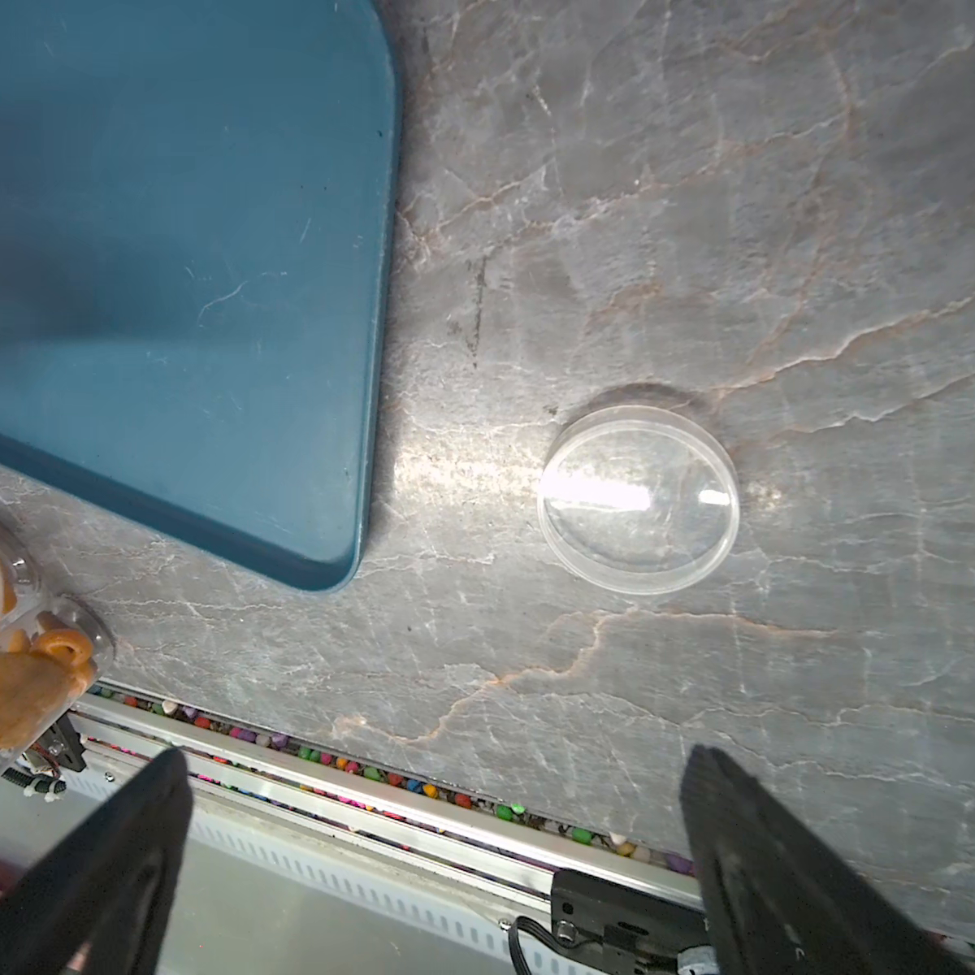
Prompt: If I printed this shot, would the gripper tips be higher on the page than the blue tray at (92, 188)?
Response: No.

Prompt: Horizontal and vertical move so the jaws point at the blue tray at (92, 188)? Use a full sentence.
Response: Move 5.4in to the left and 3.4in up to align with the blue tray.

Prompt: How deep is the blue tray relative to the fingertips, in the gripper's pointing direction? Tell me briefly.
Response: 6.9in from the fingertips.

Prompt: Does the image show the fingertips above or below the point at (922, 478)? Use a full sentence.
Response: The fingertips appear below the point at (922, 478) in the image.

